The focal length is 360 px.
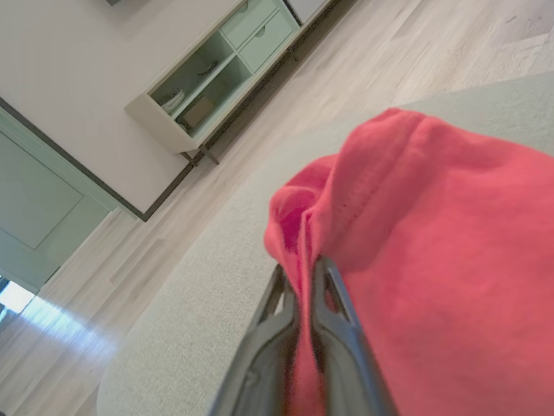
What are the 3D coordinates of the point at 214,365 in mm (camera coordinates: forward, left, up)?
(291, 52, -130)

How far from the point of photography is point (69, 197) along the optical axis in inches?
106.72

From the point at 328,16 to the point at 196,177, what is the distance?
61.70 inches

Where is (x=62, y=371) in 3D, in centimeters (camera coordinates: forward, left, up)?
(159.0, 96.1, -73.3)

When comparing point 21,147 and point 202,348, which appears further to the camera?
point 21,147

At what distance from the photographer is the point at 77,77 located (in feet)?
6.238

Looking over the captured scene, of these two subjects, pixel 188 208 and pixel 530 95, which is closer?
pixel 530 95

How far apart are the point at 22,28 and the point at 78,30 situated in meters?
0.232

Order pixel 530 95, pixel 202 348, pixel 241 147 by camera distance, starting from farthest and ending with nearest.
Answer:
pixel 241 147
pixel 202 348
pixel 530 95

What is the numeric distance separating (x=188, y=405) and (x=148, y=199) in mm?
2004

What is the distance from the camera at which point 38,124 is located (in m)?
1.826

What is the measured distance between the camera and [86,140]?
1.946m

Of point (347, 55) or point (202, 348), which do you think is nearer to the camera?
point (202, 348)

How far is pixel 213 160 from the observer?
81.59 inches

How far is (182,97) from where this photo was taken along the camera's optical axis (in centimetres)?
199.1

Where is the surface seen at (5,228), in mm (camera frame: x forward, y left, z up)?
(2539, 1858, -143)

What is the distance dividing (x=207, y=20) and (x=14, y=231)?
76.02 inches

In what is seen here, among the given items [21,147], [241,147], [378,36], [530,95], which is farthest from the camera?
[21,147]

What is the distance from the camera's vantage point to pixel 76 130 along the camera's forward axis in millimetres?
1920

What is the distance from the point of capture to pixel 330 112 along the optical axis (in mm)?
1512

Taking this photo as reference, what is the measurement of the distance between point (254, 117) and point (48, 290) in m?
1.971

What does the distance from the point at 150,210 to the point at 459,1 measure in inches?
72.60

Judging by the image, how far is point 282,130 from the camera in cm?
173.8
